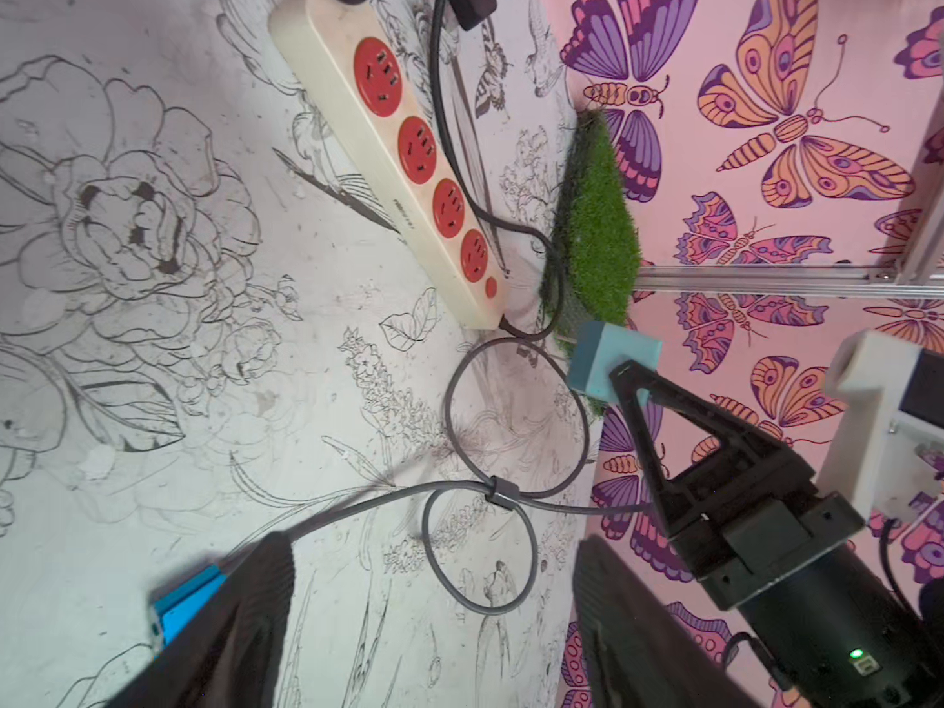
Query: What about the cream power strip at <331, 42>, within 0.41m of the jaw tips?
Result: Yes.
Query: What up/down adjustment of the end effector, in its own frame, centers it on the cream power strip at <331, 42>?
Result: Up 0.103m.
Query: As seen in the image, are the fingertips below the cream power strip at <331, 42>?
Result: Yes.
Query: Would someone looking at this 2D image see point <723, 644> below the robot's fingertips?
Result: Yes.
